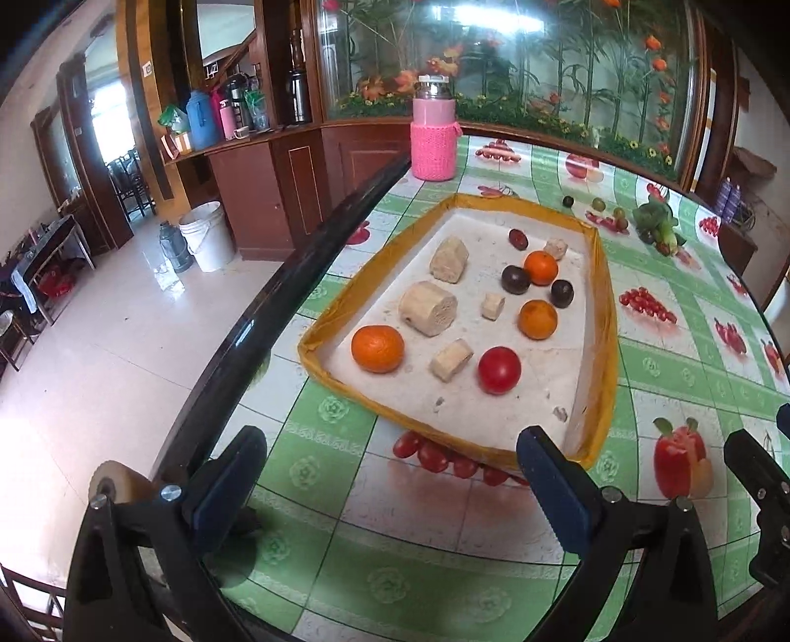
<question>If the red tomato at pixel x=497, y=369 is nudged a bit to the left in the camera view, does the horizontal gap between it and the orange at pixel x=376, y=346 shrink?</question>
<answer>Yes</answer>
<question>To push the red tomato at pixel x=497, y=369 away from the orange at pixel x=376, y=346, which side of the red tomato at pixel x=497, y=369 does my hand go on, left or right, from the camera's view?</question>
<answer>Left</answer>
